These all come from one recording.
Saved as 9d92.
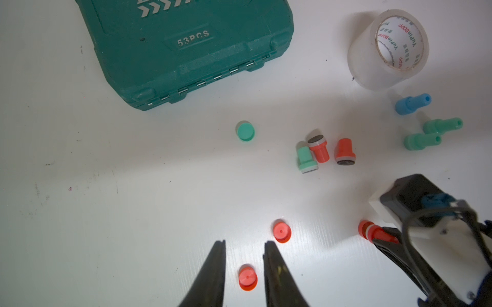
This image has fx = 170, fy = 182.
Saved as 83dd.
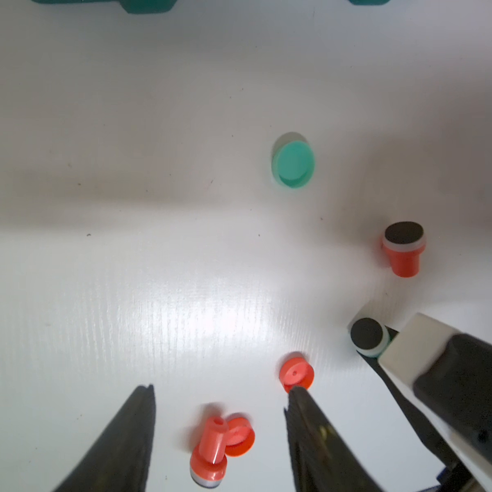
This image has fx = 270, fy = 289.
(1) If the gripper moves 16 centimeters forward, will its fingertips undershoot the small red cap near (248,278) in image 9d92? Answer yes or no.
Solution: no
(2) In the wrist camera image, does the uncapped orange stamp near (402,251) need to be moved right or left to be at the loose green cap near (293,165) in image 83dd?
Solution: left
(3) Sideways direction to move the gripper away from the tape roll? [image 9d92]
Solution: left
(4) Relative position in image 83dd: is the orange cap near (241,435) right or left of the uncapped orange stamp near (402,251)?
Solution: left
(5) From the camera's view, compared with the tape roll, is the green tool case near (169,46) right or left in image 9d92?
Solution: left
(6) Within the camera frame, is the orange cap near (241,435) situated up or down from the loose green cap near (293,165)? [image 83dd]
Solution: down
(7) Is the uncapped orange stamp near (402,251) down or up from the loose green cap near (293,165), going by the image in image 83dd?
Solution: down
